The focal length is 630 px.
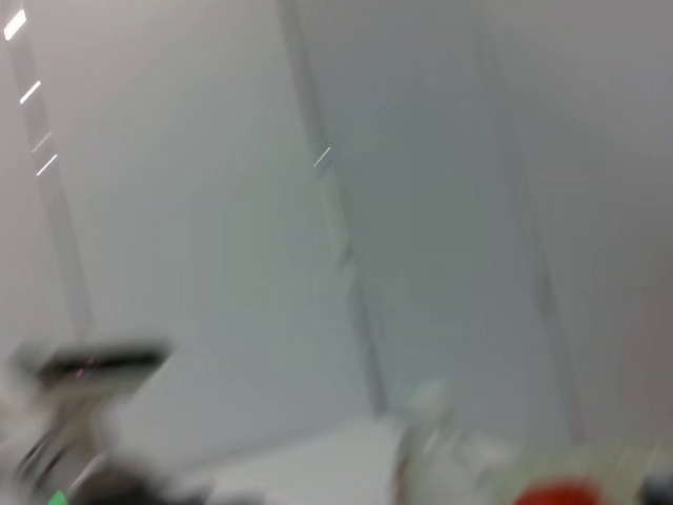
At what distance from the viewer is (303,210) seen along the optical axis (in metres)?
0.997

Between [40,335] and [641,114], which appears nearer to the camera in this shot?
[641,114]

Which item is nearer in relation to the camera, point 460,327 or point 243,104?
point 460,327

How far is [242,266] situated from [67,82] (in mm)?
337

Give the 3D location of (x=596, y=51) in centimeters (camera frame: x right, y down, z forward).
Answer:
(21.8, -17.5, 55.5)

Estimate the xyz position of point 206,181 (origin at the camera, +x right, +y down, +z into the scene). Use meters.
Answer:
(-0.199, -0.105, 0.926)

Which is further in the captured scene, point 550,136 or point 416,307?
point 416,307

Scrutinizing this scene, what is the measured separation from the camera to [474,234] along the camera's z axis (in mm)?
722

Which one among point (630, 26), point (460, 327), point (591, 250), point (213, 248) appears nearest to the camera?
point (630, 26)

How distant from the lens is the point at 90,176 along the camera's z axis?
84.9cm

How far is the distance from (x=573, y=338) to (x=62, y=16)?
74.8 centimetres

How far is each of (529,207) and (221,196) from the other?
46.7 centimetres

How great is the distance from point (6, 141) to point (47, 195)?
8.2cm

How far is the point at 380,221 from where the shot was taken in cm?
87.0

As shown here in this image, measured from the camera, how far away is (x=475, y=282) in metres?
0.737

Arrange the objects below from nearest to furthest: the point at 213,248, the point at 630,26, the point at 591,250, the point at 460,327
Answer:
the point at 630,26, the point at 591,250, the point at 460,327, the point at 213,248

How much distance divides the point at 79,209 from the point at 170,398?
0.917 feet

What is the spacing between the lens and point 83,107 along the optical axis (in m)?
0.851

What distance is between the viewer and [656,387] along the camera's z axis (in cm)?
56.9

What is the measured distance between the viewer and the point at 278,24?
1.006 meters

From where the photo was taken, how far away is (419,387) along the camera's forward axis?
2.860ft

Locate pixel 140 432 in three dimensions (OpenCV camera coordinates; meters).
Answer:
(-0.270, 0.238, 0.852)

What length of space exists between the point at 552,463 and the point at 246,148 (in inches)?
23.57
